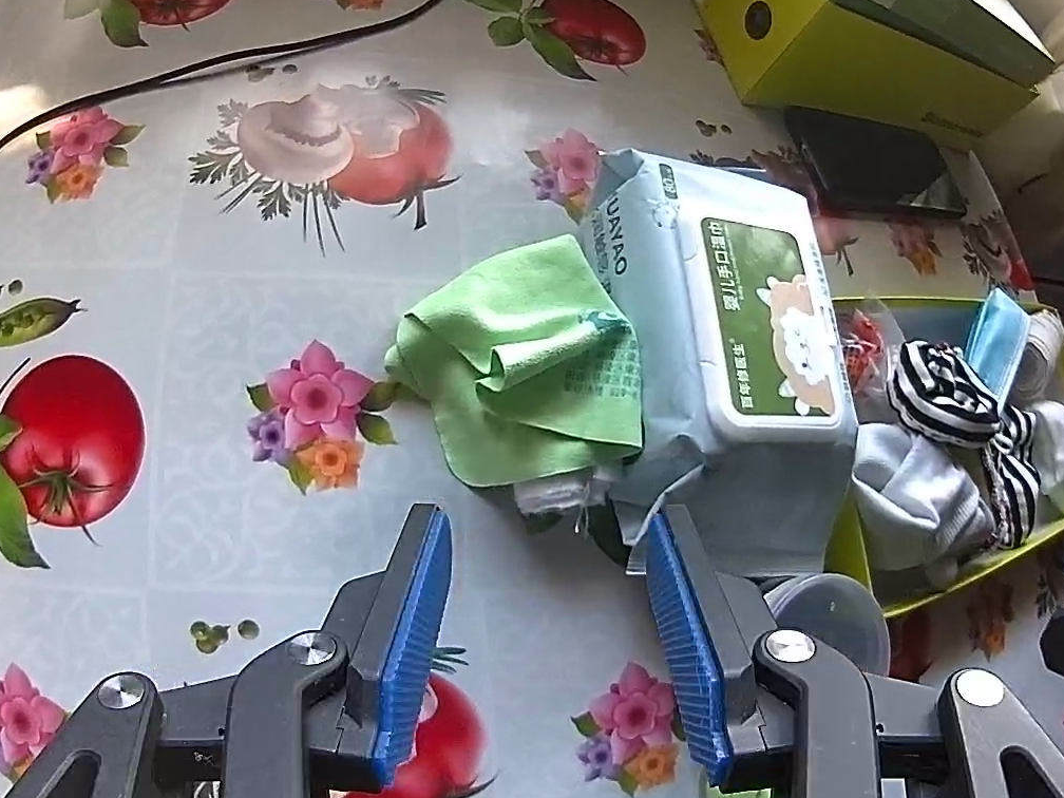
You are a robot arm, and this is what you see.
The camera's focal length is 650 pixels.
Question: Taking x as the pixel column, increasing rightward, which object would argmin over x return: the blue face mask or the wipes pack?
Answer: The wipes pack.

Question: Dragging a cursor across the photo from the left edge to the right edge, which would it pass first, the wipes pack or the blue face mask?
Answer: The wipes pack.

